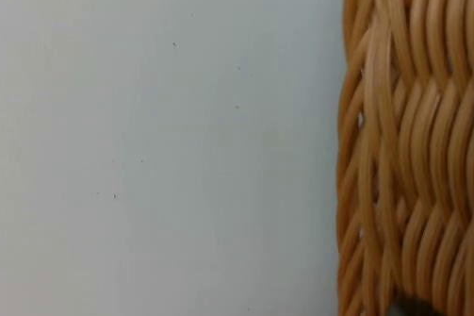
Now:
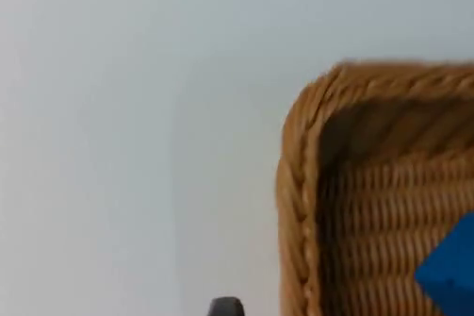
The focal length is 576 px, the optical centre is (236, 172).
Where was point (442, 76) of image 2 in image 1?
out of view
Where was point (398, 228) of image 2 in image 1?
out of view
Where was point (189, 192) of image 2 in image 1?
out of view
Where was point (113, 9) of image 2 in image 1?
out of view
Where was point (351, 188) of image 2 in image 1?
out of view
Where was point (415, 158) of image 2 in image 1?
out of view
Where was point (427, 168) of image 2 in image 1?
out of view
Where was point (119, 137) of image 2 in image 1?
out of view
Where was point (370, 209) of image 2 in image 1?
out of view
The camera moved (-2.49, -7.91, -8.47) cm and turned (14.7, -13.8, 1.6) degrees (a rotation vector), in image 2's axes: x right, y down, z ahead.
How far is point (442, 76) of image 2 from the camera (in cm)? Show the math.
Same point in image 1: out of view, so can't triangulate
Depth by eye ≈ 27.3 cm
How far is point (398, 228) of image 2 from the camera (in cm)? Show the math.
Same point in image 1: out of view, so can't triangulate
Depth by eye ≈ 33.2 cm
